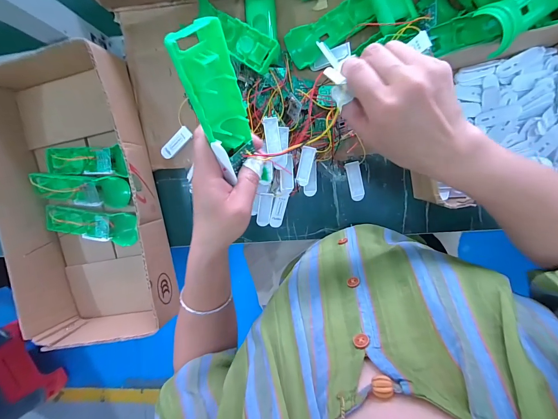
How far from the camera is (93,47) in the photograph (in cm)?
35.5

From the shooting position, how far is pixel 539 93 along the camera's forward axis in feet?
1.14

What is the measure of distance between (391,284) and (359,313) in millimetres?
43

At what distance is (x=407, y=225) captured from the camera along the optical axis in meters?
0.42

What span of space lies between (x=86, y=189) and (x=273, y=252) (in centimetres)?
33.3

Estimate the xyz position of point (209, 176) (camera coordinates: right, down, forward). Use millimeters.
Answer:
(-59, -29, 234)

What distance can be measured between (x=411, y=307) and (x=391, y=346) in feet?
0.13

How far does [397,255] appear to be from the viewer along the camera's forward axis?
10.92 inches

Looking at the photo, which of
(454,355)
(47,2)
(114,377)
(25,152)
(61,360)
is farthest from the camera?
(114,377)

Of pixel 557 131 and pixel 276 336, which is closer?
pixel 276 336

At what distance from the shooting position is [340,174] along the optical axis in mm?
413

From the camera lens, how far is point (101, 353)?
1.46m

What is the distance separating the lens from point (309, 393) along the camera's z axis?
199 mm

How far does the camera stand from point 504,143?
367 millimetres

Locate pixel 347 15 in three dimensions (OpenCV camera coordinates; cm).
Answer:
(9.3, -26.0, 36.7)

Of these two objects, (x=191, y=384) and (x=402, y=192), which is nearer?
(x=191, y=384)

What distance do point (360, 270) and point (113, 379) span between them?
1837mm

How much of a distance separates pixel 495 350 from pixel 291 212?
292 mm

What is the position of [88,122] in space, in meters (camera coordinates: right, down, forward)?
(-0.380, -0.174, 0.545)

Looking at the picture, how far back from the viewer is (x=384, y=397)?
18.0cm

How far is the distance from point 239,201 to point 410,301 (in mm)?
173

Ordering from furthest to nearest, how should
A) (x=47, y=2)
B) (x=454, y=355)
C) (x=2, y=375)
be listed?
(x=2, y=375) → (x=47, y=2) → (x=454, y=355)

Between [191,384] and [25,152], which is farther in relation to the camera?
[25,152]
